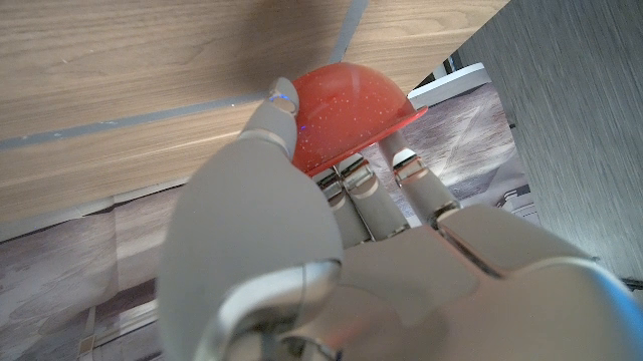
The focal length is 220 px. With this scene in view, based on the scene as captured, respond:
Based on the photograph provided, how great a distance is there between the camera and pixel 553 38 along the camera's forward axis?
1.157 metres

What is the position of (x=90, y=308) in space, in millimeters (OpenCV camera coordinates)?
(-420, 195, 403)

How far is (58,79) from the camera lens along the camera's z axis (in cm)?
17.8

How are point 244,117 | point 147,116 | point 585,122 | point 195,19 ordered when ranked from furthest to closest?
point 585,122 > point 244,117 > point 147,116 > point 195,19

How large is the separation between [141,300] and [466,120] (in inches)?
31.76

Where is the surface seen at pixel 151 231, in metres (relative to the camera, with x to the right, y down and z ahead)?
(-0.341, 0.072, 0.443)

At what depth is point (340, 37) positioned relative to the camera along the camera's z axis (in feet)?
0.777

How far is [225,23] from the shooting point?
0.585ft

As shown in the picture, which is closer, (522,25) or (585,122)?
(585,122)

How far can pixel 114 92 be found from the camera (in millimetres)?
207

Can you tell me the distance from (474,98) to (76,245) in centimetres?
93.9

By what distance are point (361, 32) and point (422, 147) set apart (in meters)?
0.428

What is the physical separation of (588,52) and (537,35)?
0.237 m

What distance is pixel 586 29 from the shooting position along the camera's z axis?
1067mm

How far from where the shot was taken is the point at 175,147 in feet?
1.158

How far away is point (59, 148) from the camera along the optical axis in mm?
261

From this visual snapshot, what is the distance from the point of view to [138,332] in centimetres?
37.8

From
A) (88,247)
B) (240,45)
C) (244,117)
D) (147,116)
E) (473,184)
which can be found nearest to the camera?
(240,45)

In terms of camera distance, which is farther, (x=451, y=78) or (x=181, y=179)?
(x=451, y=78)

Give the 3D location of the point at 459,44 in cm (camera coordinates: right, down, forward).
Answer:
(20.8, -20.5, 33.7)

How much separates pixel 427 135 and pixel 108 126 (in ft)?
2.079

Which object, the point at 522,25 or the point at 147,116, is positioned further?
the point at 522,25

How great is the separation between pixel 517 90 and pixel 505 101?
0.075 m
